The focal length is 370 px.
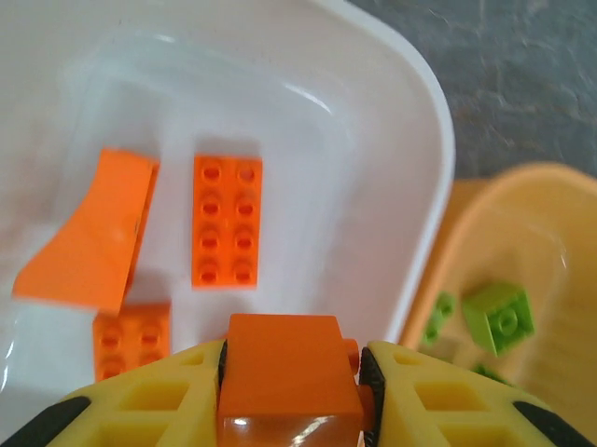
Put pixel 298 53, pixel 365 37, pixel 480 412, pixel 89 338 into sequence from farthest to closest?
pixel 89 338 → pixel 298 53 → pixel 365 37 → pixel 480 412

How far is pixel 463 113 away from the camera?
8.30 inches

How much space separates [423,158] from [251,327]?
0.10 metres

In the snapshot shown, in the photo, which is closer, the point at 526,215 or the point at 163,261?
the point at 163,261

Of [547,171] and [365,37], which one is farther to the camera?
[547,171]

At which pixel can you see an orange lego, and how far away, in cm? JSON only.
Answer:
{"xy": [284, 363], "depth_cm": 8.6}

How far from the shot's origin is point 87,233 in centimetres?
13.8

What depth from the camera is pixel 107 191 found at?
0.14 metres

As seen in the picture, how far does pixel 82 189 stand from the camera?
163 millimetres

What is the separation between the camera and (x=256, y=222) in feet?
0.57

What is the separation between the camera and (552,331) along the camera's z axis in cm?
24.7

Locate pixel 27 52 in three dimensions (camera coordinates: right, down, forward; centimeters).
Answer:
(-11.0, -7.1, 15.1)

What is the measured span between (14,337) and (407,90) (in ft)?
0.65

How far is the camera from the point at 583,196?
0.553 feet

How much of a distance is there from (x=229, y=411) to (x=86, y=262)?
0.10m

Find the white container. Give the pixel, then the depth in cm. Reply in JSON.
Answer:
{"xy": [393, 140], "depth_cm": 15.6}

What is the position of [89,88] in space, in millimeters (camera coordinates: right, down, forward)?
(-87, -58, 155)

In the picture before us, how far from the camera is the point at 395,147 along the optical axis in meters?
0.16

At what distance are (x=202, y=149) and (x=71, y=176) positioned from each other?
0.06 meters
